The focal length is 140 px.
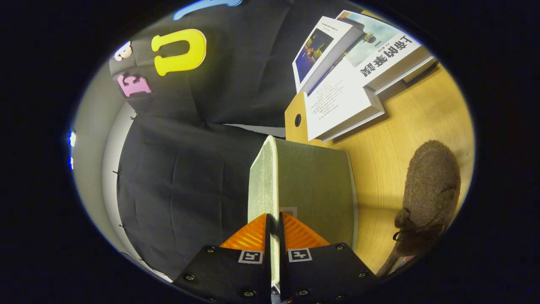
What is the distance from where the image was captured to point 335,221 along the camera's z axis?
0.187m

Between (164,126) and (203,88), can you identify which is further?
(164,126)

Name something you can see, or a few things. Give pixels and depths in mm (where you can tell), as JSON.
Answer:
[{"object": "wooden desk", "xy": [422, 118]}, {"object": "storage box lid", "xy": [309, 185], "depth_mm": 194}]

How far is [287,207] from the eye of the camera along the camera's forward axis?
17.0 cm

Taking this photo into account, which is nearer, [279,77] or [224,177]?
[279,77]

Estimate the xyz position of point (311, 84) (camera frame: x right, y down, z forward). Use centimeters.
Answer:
(7.8, -17.9, 25.2)

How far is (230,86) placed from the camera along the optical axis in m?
0.570

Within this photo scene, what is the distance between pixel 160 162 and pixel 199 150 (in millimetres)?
339

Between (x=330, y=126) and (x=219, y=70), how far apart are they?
56.1 centimetres

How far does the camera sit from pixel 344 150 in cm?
26.8

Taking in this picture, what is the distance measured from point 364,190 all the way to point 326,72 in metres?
0.261

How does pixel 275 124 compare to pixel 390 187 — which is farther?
pixel 275 124

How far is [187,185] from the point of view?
29.96 inches

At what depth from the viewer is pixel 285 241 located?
8.5 centimetres

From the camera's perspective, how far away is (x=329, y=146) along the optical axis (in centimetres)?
31.8

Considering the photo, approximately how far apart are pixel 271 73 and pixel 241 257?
0.629m

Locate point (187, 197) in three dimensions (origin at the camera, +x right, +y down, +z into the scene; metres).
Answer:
(-0.575, 0.299, 0.739)

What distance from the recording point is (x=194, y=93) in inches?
23.95
